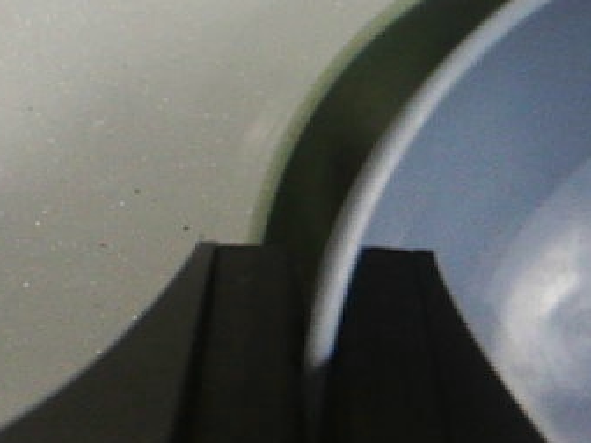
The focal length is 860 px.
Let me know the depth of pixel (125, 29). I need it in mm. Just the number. 194
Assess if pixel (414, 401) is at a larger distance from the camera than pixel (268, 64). No
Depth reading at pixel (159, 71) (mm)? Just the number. 195
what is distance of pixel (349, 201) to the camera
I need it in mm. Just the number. 123
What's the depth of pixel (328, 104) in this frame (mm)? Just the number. 194
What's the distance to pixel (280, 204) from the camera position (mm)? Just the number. 188
